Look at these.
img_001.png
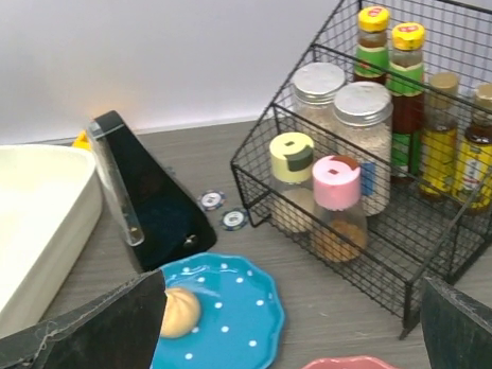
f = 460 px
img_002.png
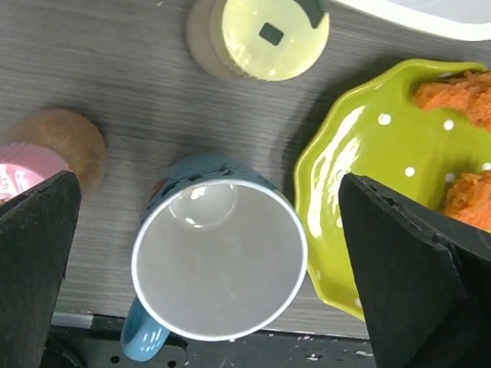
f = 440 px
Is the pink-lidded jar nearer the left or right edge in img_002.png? Left.
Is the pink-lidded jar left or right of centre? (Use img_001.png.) Right.
